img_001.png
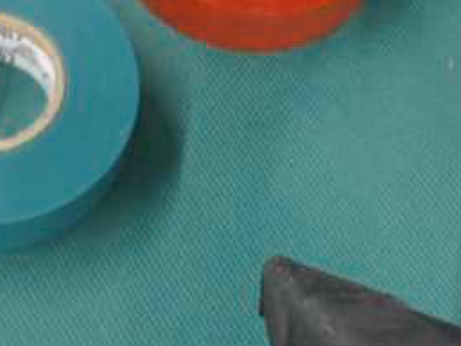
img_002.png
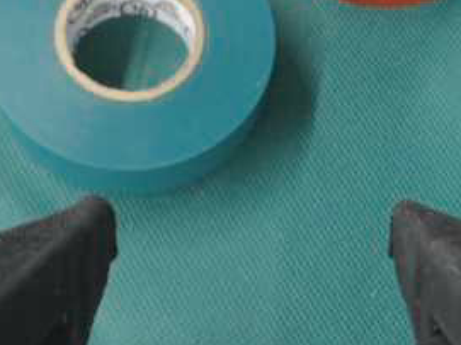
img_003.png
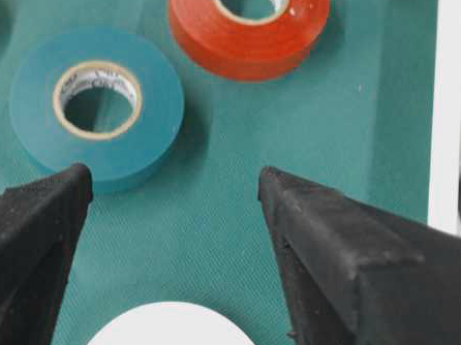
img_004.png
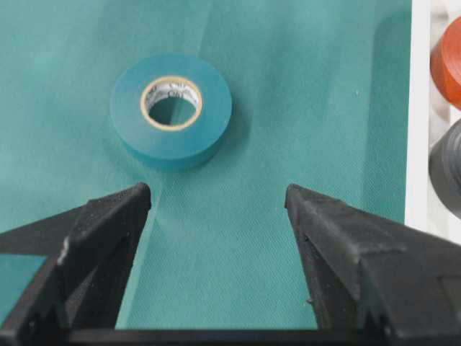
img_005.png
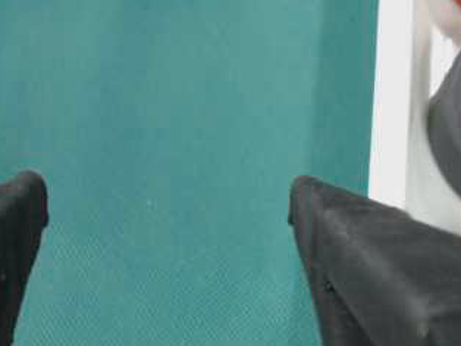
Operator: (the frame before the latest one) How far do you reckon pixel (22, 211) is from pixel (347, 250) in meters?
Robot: 0.221 metres
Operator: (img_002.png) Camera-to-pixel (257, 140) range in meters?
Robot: 0.284 metres
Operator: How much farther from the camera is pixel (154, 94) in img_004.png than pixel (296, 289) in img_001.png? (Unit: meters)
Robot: 0.146 metres
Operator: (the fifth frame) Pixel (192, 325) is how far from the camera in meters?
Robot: 0.288 metres
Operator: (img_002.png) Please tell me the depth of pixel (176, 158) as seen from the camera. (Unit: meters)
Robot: 0.261 metres
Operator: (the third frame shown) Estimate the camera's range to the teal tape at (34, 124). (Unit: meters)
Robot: 0.266 metres
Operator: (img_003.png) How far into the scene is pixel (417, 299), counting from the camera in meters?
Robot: 0.083 metres
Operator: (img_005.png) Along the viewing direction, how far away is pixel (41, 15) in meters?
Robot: 0.328 metres
